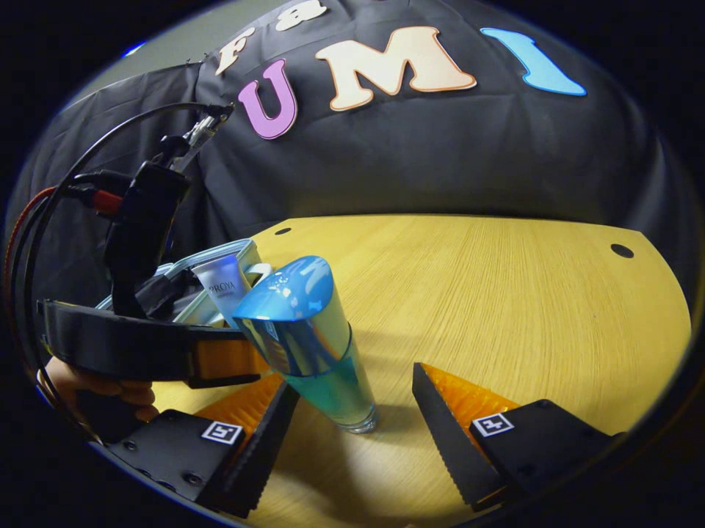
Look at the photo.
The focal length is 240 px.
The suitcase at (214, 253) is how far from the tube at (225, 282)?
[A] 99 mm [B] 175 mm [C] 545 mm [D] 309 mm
[D] 309 mm
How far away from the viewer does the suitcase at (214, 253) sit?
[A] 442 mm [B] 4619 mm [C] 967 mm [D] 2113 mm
[A] 442 mm
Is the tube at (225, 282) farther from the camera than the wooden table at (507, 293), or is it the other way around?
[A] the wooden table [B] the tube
[A] the wooden table
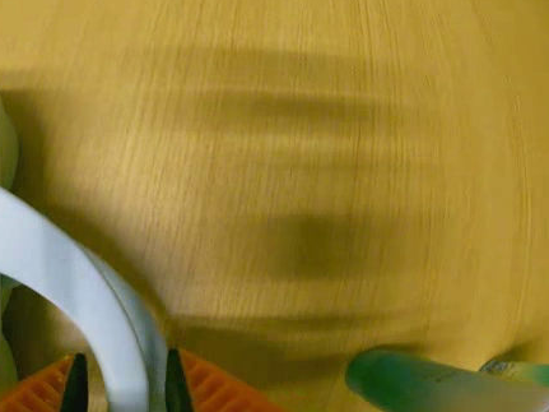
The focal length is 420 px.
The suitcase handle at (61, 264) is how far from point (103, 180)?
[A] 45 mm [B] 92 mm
[B] 92 mm
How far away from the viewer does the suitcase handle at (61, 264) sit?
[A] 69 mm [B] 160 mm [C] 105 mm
[C] 105 mm
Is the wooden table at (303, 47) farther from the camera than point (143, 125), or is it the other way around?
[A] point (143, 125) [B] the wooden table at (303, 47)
[B] the wooden table at (303, 47)
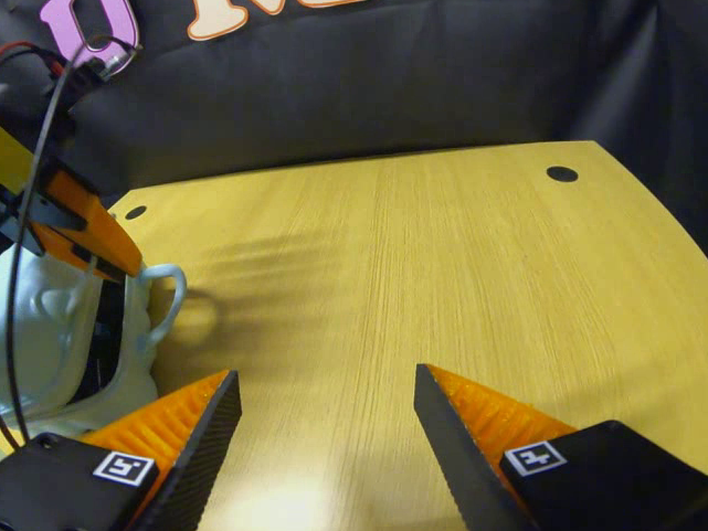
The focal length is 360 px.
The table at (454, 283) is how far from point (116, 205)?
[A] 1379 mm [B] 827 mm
[B] 827 mm
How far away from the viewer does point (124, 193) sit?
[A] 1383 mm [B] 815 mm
[B] 815 mm
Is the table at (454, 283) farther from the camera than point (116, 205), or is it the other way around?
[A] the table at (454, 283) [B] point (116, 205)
[B] point (116, 205)
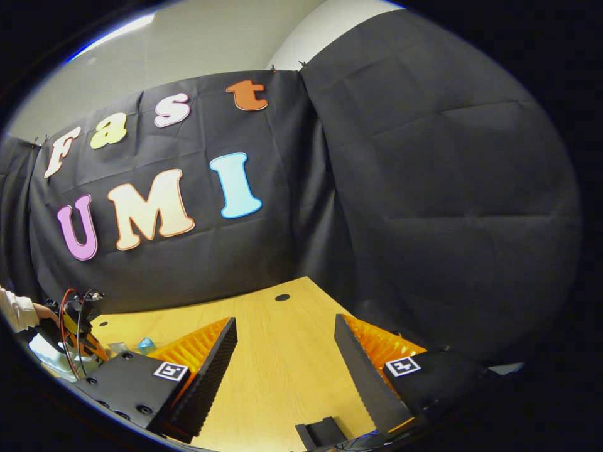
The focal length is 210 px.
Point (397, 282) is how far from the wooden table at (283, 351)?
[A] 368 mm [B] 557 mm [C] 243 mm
[B] 557 mm
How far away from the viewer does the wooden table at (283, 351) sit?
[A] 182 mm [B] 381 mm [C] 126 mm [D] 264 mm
[B] 381 mm
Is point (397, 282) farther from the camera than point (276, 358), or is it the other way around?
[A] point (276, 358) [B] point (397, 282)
[B] point (397, 282)
